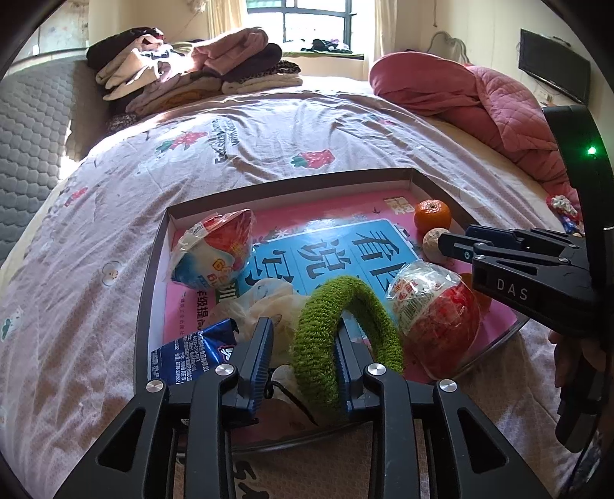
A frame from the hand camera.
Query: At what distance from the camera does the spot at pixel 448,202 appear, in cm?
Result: 22
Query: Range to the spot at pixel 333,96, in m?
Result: 0.62
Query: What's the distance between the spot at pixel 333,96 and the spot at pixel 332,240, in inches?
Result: 26
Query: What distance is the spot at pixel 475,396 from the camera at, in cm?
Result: 11
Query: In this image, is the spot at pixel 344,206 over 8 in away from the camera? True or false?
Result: True
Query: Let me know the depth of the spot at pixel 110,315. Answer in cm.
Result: 16
